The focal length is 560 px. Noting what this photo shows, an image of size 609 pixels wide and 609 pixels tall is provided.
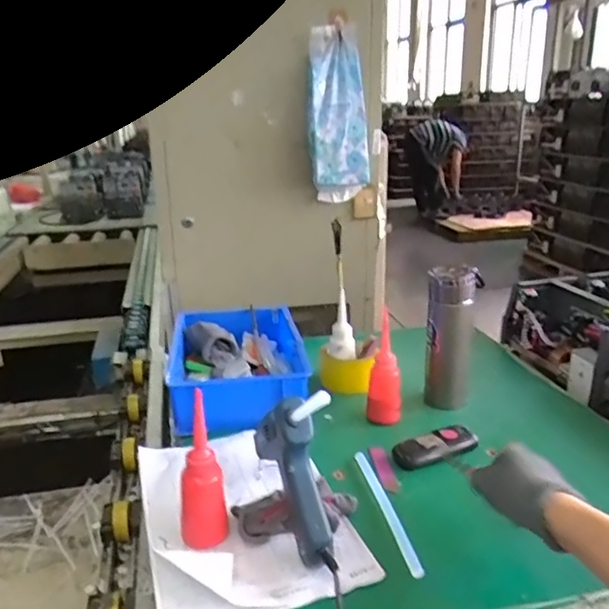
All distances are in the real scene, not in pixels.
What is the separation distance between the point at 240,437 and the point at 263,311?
1.126 feet

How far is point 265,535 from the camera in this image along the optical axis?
0.587 m

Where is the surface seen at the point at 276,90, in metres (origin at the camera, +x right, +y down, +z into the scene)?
(-0.086, -0.662, 1.735)

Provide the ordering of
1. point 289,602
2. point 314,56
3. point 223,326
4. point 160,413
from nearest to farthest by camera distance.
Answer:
1. point 289,602
2. point 160,413
3. point 223,326
4. point 314,56

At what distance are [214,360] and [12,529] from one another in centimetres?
37.0

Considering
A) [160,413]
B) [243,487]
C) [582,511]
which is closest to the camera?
[582,511]

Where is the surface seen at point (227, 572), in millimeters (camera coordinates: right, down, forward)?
(-71, 250, 524)

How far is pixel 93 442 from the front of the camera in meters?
1.162

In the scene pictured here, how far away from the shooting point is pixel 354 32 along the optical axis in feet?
5.585

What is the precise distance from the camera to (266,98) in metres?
1.740

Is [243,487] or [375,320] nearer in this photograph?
[243,487]

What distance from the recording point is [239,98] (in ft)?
5.708

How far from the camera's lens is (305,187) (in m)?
1.834

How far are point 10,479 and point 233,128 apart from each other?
1170 mm

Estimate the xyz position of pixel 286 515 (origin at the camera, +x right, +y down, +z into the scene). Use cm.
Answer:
(-1.9, 22.3, 59.3)

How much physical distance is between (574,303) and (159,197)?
1.268m

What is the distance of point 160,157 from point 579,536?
1607 millimetres

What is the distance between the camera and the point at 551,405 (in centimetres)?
82.0

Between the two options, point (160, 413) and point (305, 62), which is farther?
point (305, 62)

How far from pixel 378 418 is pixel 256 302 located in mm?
1130

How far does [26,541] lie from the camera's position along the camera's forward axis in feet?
2.403

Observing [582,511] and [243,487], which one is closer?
[582,511]

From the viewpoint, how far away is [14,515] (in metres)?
0.781
